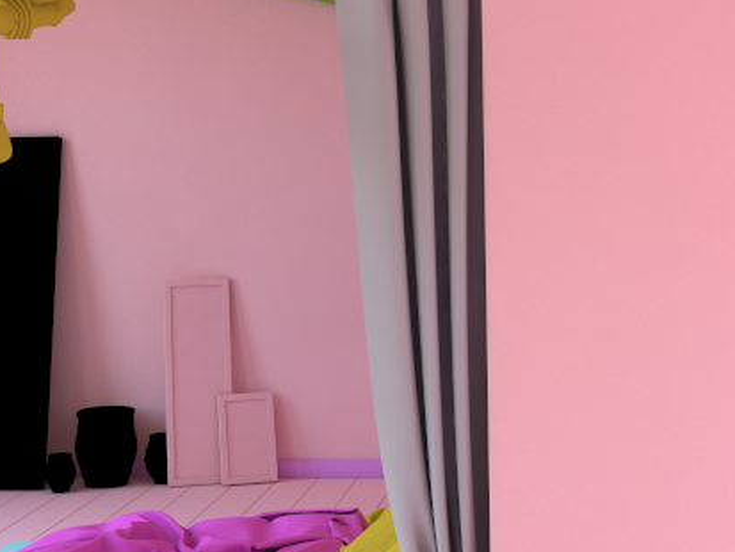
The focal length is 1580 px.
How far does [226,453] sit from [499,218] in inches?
250

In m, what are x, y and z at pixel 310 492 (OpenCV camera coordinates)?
(-0.34, 1.31, 9.77)

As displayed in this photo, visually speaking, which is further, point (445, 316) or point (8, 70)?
point (8, 70)

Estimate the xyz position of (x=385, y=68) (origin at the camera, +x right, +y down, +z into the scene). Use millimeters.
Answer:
(46, -532, 4024)

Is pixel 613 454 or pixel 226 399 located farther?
pixel 226 399

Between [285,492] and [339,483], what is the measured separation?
1.27 feet

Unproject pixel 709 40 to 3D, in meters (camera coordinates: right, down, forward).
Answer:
(0.85, -0.58, 3.84)

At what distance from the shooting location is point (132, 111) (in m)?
10.3

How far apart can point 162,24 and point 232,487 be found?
297 cm

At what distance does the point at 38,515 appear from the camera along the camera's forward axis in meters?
9.34

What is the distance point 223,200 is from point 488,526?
6136mm

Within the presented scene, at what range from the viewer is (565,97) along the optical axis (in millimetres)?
3899

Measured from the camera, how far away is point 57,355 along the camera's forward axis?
10432 millimetres

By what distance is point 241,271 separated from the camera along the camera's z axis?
10.2m

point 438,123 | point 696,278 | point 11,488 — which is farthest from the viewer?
point 11,488

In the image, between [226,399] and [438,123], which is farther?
[226,399]

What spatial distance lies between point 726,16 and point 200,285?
667 centimetres

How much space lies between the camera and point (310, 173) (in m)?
10.1

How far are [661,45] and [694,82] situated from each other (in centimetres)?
13

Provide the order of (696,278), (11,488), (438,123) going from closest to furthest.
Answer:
(696,278) < (438,123) < (11,488)

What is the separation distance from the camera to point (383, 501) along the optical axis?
9463 mm

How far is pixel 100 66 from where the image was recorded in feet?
33.7

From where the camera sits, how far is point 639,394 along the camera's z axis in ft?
12.9
